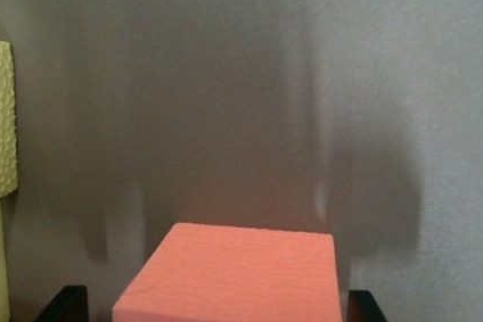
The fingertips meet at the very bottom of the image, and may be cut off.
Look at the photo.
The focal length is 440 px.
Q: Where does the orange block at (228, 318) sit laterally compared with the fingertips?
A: For the orange block at (228, 318): 0.6 cm to the right.
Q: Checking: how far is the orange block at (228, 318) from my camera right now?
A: Roughly 11.0 cm from the viewpoint.
